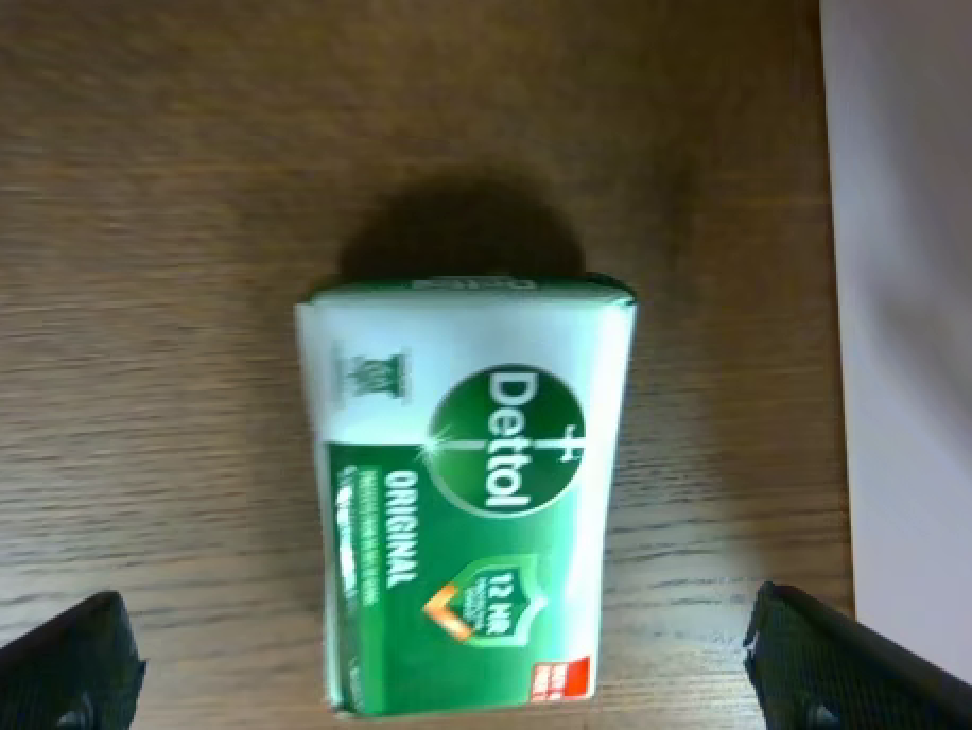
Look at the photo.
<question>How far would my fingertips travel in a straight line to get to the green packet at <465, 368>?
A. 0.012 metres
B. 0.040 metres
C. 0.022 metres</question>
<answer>B.</answer>
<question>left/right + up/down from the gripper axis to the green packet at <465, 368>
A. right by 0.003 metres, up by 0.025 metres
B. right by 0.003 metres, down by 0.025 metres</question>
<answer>A.</answer>
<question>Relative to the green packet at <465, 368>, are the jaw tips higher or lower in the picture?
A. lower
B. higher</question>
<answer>A.</answer>
